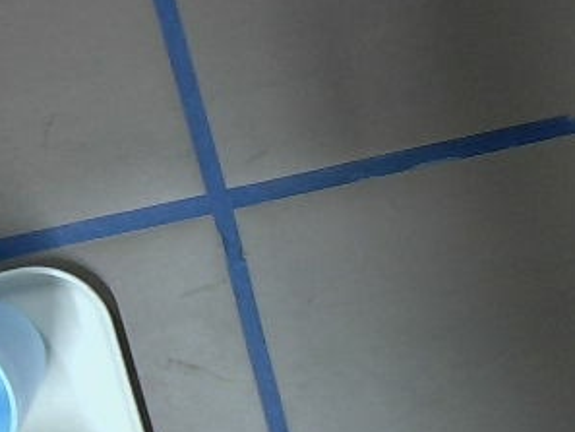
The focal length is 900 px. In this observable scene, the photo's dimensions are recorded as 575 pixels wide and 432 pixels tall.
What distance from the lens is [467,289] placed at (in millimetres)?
447

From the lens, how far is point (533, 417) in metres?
0.46

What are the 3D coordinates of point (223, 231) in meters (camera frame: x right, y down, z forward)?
(-0.031, 0.008, 0.446)

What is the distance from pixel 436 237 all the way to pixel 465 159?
0.134ft

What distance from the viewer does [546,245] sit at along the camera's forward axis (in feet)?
1.46

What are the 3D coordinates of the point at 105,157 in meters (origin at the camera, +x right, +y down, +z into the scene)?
(-0.087, -0.027, 0.442)

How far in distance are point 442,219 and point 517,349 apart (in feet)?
0.26

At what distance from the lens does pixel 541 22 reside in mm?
431

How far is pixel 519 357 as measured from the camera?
451mm

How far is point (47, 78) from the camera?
43.8 centimetres

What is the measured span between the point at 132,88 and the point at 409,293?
0.549 ft

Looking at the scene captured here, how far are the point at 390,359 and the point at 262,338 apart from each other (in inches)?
2.60

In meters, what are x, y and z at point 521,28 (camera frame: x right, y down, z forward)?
(0.113, -0.090, 0.431)

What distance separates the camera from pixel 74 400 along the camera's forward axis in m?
0.46

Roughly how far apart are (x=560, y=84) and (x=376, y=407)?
7.34 inches

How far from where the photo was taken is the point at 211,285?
0.45 meters

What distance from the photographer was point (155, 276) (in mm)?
449

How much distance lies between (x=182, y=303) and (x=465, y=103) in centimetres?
17.0
